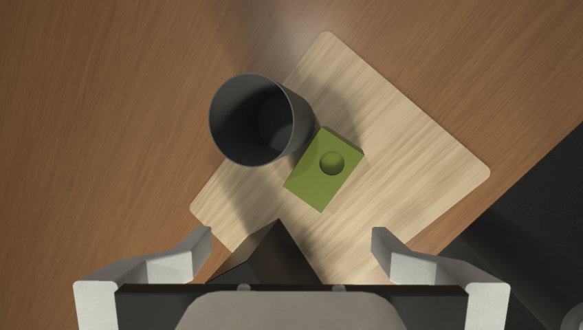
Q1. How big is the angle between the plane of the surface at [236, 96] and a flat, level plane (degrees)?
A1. 90

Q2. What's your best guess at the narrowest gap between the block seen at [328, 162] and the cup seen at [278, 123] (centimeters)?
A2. 0.8

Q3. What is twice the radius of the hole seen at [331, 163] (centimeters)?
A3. 2.7

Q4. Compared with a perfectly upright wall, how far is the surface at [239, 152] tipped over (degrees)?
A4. 0

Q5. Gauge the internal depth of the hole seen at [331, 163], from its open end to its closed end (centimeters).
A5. 0.8

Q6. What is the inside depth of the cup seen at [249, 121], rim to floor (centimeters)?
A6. 10.8

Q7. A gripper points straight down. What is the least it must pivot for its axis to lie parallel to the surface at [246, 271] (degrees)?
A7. 90

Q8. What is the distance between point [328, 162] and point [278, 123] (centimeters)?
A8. 9.1

